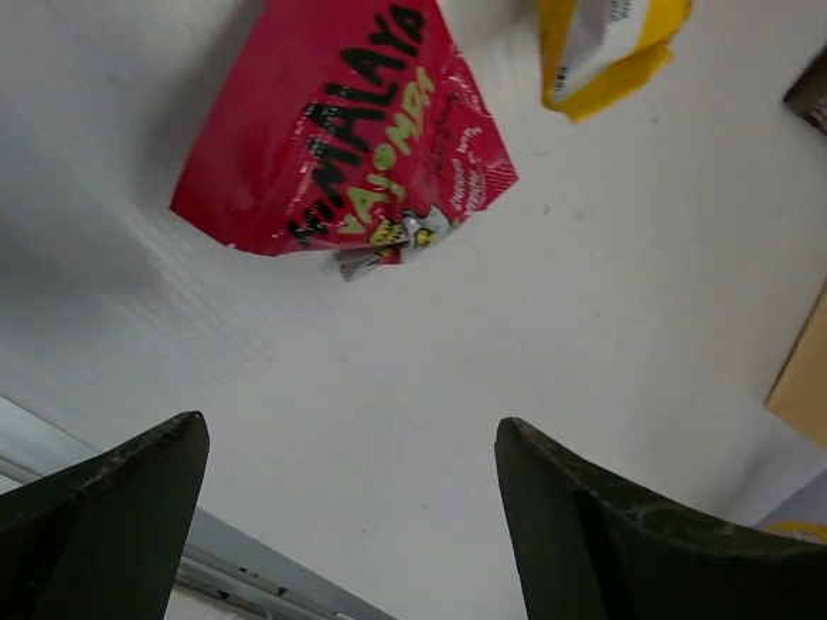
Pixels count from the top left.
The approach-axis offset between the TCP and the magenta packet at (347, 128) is 2 inches.
